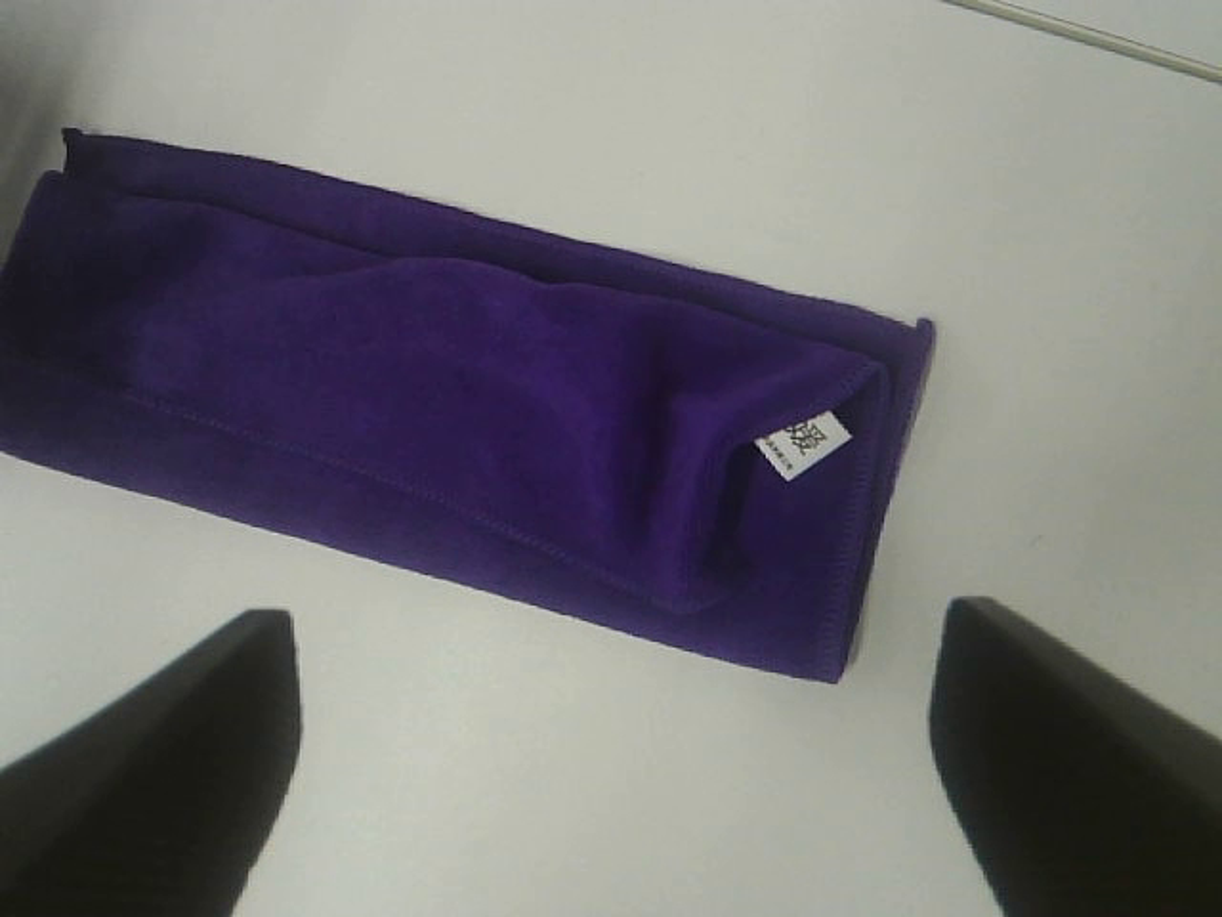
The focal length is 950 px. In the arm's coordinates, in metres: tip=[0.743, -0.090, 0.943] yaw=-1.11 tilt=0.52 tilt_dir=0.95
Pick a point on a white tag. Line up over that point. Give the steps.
White tag: pixel (814, 444)
Spot straight below the gripper: (750, 578)
Gap right in the picture ≈ 0.020 m
Gap up in the picture ≈ 0.041 m
Picture right, in the arm's axes = (cos(yaw), sin(yaw)) = (cos(-1.11), sin(-1.11)) = (0.445, -0.896)
Picture up, in the arm's axes = (-sin(yaw), cos(yaw)) = (0.896, 0.445)
Move = gap right * picture right + gap up * picture up = 0.020 * (0.445, -0.896) + 0.041 * (0.896, 0.445) = (0.046, 0.000) m
New position = tip + move = (0.743, -0.090) + (0.046, 0.000) = (0.789, -0.090) m
Length of the move = sqrt(0.046^2 + 0.000^2) = 0.046 m
Lined up to begin with (within 0.02 m)? 0.046 >= 0.02, so no
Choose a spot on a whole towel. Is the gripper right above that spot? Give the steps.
Whole towel: pixel (440, 383)
Spot straight below the gripper: (750, 578)
Gap right in the picture ≈ -0.103 m
Gap up in the picture ≈ 0.063 m
Picture right, in the arm's axes = (cos(yaw), sin(yaw)) = (cos(-1.11), sin(-1.11)) = (0.445, -0.896)
Picture up, in the arm's axes = (-sin(yaw), cos(yaw)) = (0.896, 0.445)
Move = gap right * picture right + gap up * picture up = -0.103 * (0.445, -0.896) + 0.063 * (0.896, 0.445) = (0.011, 0.120) m
New position = tip + move = (0.743, -0.090) + (0.011, 0.120) = (0.754, 0.030) m
Length of the move = sqrt(0.011^2 + 0.120^2) = 0.121 m
Lined up (within 0.02 m)? 0.121 >= 0.02, so no
